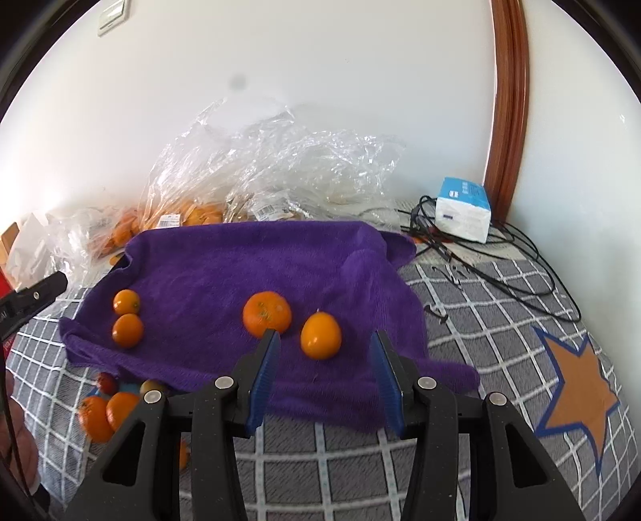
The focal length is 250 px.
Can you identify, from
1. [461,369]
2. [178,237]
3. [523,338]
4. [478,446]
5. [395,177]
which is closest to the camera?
[478,446]

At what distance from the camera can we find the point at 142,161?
13.94 inches

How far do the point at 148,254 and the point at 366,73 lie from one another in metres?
0.451

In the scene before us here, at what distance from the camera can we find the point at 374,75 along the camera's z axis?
1.045 ft

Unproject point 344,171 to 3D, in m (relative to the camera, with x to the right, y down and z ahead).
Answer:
(0.028, -0.152, 0.350)

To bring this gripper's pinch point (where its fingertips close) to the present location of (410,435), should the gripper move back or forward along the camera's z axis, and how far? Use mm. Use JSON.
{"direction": "back", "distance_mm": 69}

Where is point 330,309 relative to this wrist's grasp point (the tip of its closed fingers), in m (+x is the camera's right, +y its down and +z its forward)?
(0.004, -0.003, 0.099)

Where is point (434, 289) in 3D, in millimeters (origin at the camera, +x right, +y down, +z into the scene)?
(117, 17, 246)

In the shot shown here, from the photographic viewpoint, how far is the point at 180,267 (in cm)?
28.0

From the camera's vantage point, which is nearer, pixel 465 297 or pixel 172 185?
pixel 465 297

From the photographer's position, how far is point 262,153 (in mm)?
355

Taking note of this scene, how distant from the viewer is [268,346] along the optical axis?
0.098m

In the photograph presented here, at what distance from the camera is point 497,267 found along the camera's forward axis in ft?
0.920

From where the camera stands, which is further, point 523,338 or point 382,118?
point 382,118

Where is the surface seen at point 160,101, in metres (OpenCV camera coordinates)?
(-0.300, -0.312, 0.292)

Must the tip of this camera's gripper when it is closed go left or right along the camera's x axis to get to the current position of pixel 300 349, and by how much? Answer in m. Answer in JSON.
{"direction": "left", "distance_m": 0.021}

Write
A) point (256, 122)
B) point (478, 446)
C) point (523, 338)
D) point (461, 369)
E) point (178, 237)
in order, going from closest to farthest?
point (478, 446) < point (461, 369) < point (523, 338) < point (178, 237) < point (256, 122)

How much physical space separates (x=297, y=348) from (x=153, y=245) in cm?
26.5

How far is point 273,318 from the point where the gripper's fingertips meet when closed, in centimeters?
7.5

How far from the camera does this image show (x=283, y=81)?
12.44 inches

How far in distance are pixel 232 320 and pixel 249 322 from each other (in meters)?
0.038

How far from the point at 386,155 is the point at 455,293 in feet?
0.749

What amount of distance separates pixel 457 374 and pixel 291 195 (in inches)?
11.71

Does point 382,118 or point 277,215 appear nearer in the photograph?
point 277,215

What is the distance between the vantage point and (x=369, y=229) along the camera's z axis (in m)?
0.281

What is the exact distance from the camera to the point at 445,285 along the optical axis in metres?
0.251

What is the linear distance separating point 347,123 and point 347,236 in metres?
0.230
